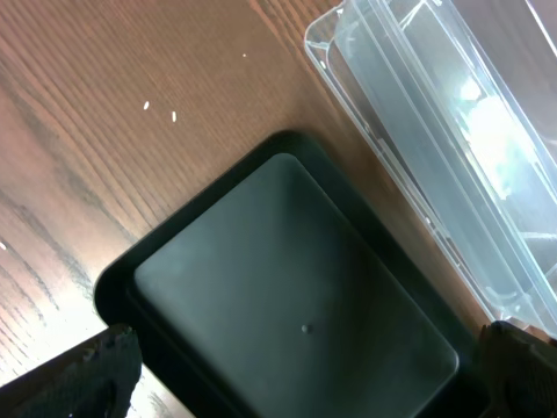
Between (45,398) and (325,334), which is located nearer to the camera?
(45,398)

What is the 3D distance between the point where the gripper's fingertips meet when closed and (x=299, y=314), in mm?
215

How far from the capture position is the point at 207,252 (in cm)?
29.7

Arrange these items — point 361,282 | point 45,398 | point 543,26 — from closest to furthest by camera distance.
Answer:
point 45,398
point 361,282
point 543,26

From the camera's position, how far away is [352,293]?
0.31 m

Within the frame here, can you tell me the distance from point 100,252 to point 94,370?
0.23 metres

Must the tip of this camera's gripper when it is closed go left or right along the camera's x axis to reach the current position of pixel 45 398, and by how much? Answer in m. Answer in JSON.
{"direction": "left", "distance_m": 0.047}

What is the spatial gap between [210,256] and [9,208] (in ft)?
0.48

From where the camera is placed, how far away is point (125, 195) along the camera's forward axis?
295mm

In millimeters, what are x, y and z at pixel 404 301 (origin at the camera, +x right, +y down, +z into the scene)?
(108, 79, 316)

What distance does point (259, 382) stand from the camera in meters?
0.30

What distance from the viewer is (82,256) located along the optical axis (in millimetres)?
289

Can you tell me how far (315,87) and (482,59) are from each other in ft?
0.55

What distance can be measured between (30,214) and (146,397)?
0.523 feet

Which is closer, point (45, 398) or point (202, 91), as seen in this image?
point (45, 398)

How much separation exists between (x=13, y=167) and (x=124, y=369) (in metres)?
0.26

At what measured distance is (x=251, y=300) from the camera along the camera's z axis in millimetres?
300

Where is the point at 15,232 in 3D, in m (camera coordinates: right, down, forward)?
(-0.188, 0.017, 0.284)

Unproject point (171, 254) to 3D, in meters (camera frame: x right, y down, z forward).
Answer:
(-0.081, 0.035, 0.294)

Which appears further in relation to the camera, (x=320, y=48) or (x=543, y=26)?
(x=543, y=26)

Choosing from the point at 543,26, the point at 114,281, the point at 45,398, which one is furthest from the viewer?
the point at 543,26

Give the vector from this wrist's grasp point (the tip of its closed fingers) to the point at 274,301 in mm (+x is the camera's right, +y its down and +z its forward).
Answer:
(-9, 40, 207)

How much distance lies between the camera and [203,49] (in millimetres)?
308

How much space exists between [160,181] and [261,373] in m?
0.17

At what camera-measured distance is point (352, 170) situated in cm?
31.8

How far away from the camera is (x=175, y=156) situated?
0.987 feet

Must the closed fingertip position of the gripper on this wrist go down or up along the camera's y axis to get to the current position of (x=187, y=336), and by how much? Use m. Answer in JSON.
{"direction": "down", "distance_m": 0.063}
